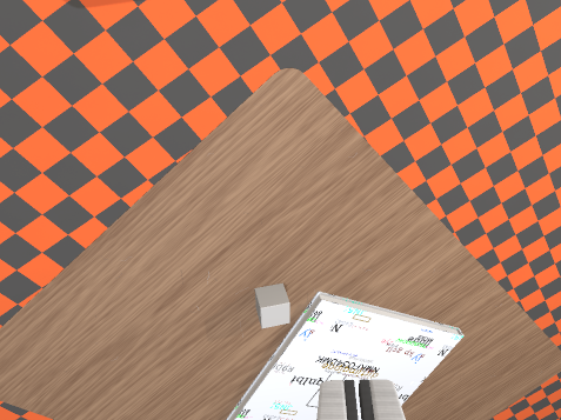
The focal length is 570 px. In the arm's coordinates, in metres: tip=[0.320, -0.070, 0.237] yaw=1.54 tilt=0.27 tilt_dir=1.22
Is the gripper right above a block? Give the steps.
Block: at (272, 305)
Going straight down, the gripper lands at: (219, 50)
Gap right in the picture ≈ 0.014 m
Gap up in the picture ≈ -0.169 m
Picture right, in the arm's axes = (cos(yaw), sin(yaw)) = (cos(1.54), sin(1.54)) = (0.031, 1.000)
Picture up, in the arm's axes = (-sin(yaw), cos(yaw)) = (-1.000, 0.031)
Move = gap right × picture right + gap up × picture up = 0.014 × (0.031, 1.000) + (-0.169) × (-1.000, 0.031) = (0.169, 0.009) m
New position = tip + move = (0.320, -0.070) + (0.169, 0.009) = (0.489, -0.061) m
Length of the move = √(0.169² + 0.009²) = 0.169 m
Lined up (within 0.02 m)? 0.169 ≥ 0.02, so no
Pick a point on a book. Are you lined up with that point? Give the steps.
Book: at (294, 377)
Going straight down, the gripper lands at: (219, 50)
Gap right in the picture ≈ 0.029 m
Gap up in the picture ≈ -0.263 m
Picture right, in the arm's axes = (cos(yaw), sin(yaw)) = (cos(1.54), sin(1.54)) = (0.031, 1.000)
Picture up, in the arm's axes = (-sin(yaw), cos(yaw)) = (-1.000, 0.031)
Move = gap right × picture right + gap up × picture up = 0.029 × (0.031, 1.000) + (-0.263) × (-1.000, 0.031) = (0.264, 0.021) m
New position = tip + move = (0.320, -0.070) + (0.264, 0.021) = (0.584, -0.049) m
Length of the move = √(0.264² + 0.021²) = 0.265 m
Lined up (within 0.02 m)? 0.265 ≥ 0.02, so no
